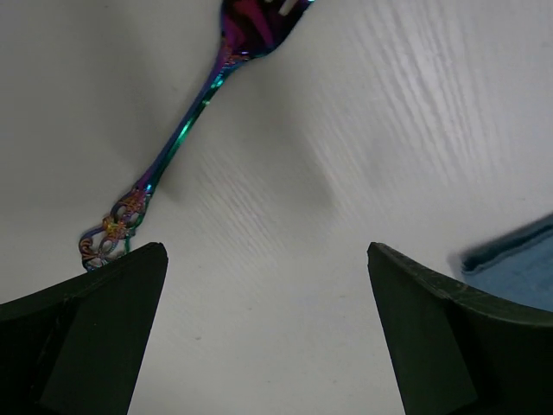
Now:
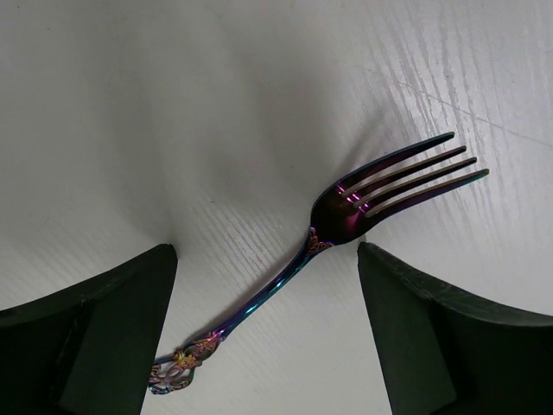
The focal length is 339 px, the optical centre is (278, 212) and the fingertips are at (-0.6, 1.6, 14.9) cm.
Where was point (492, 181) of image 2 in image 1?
out of view
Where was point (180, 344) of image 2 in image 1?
[107, 211]
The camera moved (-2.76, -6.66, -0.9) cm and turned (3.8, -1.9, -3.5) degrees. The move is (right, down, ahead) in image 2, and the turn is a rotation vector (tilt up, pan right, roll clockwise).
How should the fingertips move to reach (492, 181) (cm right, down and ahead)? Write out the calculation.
Match in image 1: out of view, so can't triangulate
Estimated depth ≈ 13.4 cm
Right of the camera = (x - centre x) × depth / focal length = (492 - 278) × 13.4 / 339 = 8.5 cm
Down from the camera = (y - centre y) × depth / focal length = (181 - 212) × 13.4 / 339 = -1.2 cm
Offset = (right, down, depth) - fingertips = (8.5, -1.2, 13.4) - (-0.6, 1.6, 14.9) = (9.1, -2.8, -1.5) cm
Would the fingertips close on that exact spot? no
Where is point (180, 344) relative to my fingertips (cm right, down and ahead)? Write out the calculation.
Match in image 1: (107, 211)
Lens distortion: small
Without the rotation = (107, 211) rotated by (-3.8, 1.9, 3.5) degrees = (120, 223)
Shift in y = 223 - 344 = -121 px
Pixels from centre = 223 - 212 = 11 px
Depth = (focal length × move down - pixels from centre × move ahead) / shift = (339 × (-6.66) - 11 × (-0.9)) / (-121) = (-2257.74 - (-9.9)) / (-121) = -2247.84 / (-121) = 18.6 cm
Right of the camera = (x - centre x) × depth / focal length = (180 - 278) × 18.6 / 339 = -5.4 cm
Down from the camera = (y - centre y) × depth / focal length = (344 - 212) × 18.6 / 339 = 7.2 cm
Offset = (right, down, depth) - fingertips = (-5.4, 7.2, 18.6) - (-0.6, 1.6, 14.9) = (-4.8, 5.6, 3.7) cm
Would the fingertips close on that exact spot? no
